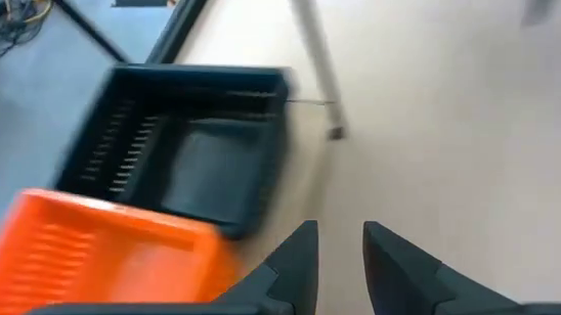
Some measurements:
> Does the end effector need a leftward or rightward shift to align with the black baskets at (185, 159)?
left
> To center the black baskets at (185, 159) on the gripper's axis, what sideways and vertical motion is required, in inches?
left by 5.5, then down by 1.7
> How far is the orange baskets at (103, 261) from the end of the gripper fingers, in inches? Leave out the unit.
10.9
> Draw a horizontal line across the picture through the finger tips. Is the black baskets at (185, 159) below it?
no
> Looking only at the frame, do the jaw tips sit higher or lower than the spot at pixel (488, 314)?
higher
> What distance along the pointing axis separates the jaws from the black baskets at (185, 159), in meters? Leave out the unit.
0.228
